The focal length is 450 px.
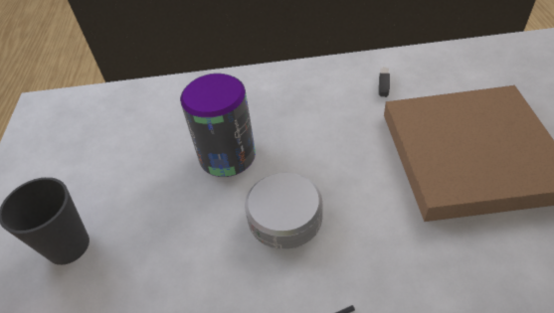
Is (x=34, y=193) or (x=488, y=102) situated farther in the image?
(x=488, y=102)

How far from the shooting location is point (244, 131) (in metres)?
0.522

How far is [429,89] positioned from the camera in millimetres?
640

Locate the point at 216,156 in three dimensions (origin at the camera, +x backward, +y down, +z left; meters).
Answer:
(-0.529, 0.000, 0.072)

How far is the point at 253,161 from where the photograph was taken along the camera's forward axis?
571 mm

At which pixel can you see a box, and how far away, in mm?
[479,154], 522 mm

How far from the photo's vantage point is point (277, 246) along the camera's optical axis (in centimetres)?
48.1

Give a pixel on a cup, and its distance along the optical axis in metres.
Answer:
(37,210), 0.490 metres

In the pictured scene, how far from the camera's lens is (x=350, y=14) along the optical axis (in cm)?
104.5

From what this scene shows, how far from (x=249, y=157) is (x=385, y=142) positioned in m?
0.176

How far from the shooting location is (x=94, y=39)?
40.52 inches

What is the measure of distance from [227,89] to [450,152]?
0.266m

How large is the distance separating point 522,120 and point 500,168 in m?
0.087

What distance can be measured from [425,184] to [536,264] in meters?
0.132

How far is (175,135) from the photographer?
618 mm

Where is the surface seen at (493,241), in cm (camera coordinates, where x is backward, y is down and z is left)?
(-47.6, 9.0, -22.7)

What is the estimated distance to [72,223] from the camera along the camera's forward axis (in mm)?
464

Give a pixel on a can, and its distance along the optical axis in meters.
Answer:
(283, 211), 0.479 meters
